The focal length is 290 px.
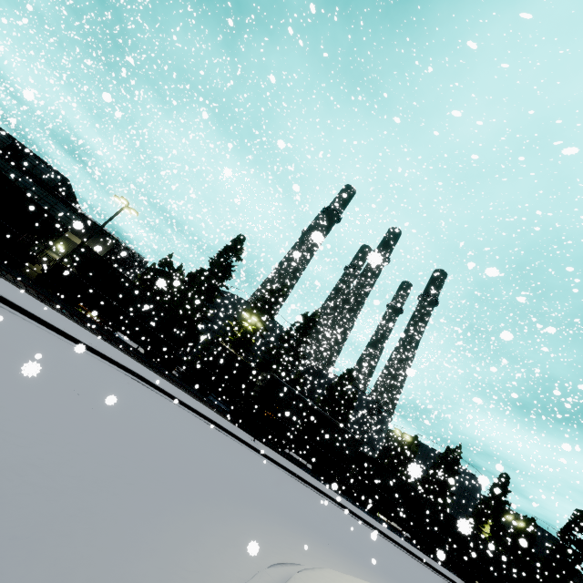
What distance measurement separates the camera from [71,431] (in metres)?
4.39

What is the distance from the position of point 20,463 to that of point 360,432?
4845cm

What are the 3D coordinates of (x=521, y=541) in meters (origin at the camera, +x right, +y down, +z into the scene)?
(5.28, 5.74, 6.70)

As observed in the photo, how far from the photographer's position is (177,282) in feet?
26.7

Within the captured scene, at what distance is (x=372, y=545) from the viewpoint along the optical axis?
13.0 metres

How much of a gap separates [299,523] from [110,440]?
20.7 feet

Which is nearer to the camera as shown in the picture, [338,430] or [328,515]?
[328,515]

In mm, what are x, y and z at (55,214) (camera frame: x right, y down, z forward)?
(-23517, -7658, 29000)

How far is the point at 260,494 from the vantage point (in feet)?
28.2

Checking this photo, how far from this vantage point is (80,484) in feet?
10.8

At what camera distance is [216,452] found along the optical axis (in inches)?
397

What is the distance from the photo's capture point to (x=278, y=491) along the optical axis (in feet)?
35.6

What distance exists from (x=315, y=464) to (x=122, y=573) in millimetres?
26430

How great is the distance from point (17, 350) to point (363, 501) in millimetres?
29533

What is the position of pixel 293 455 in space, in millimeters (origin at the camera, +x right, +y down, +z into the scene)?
(274, 19668, 35062)

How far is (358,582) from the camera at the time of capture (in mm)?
5598

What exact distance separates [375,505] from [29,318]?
30.1 m

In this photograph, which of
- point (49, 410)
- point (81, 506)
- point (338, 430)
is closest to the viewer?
point (81, 506)

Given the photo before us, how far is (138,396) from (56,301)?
11531 mm

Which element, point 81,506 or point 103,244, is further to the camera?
point 103,244

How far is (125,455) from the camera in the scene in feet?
15.9

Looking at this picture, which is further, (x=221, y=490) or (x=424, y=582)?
(x=424, y=582)

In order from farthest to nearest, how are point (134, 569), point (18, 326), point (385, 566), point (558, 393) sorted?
point (385, 566), point (558, 393), point (18, 326), point (134, 569)
